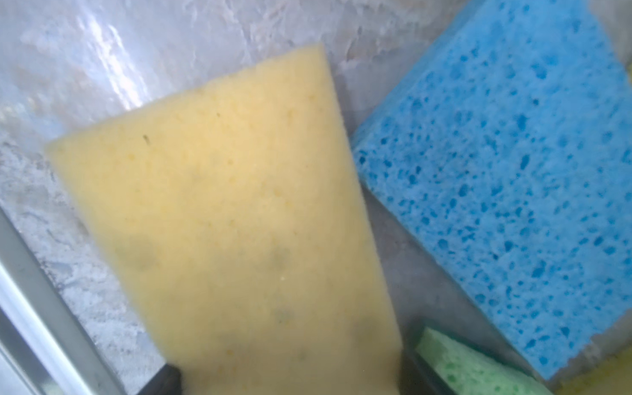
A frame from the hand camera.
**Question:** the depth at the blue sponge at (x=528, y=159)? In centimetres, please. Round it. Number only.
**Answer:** 10

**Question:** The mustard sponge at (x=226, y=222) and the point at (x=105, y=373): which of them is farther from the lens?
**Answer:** point at (x=105, y=373)

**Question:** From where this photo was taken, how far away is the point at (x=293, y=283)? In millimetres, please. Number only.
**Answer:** 80

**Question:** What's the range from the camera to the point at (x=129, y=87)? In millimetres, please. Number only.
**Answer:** 85

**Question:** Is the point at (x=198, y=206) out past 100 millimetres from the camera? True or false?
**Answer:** False

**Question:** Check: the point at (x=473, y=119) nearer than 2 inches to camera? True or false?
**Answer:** False

